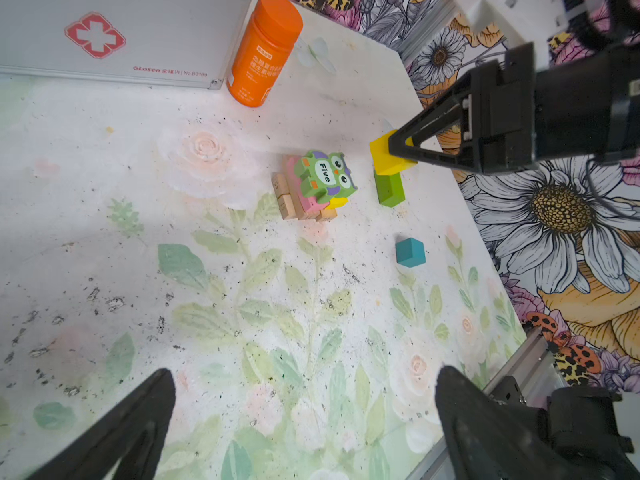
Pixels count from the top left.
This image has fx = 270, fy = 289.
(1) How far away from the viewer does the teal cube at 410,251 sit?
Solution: The teal cube at 410,251 appears at a camera distance of 40.5 cm.
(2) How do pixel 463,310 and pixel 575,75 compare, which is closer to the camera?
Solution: Weighing pixel 463,310 against pixel 575,75 for camera distance, the nearer is pixel 575,75.
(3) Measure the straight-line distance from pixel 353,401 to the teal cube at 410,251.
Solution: In the real scene, pixel 353,401 and the teal cube at 410,251 are separated by 20.6 cm, point to point.
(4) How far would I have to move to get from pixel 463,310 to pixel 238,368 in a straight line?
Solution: The real-world distance between pixel 463,310 and pixel 238,368 is approximately 39.7 cm.
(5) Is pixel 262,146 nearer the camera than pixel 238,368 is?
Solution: No.
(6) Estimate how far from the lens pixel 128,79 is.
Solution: Pixel 128,79 is at a depth of 25.8 cm.
